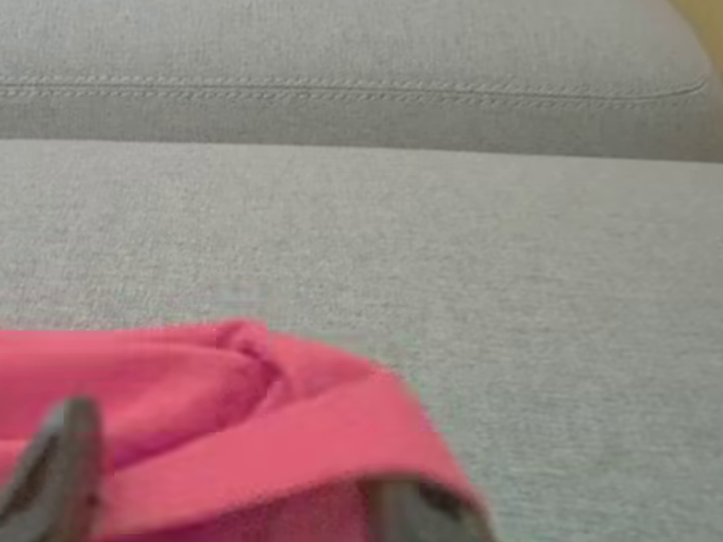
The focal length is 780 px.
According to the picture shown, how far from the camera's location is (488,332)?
0.22 meters

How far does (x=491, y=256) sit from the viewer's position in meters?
0.26

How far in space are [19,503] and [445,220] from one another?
8.15 inches

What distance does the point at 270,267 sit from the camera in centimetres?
23.2

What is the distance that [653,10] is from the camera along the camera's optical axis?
1.804ft

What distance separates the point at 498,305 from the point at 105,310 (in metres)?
0.11

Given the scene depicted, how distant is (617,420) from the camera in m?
0.20

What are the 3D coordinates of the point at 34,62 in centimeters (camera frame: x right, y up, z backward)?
(-18.4, 11.9, -43.1)

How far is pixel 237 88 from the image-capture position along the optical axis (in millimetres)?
442

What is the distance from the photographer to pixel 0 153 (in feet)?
0.94

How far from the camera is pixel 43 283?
21.0cm

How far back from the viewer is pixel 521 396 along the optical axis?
201mm

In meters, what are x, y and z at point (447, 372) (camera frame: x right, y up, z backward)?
(0.021, -0.026, -0.204)

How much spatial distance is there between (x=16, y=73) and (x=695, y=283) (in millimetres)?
358

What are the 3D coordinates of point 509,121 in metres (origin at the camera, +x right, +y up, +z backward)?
(0.079, 0.081, -0.467)

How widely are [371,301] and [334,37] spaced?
27.8cm

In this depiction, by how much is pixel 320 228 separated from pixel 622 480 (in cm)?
11.9

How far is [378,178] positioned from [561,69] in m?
0.22
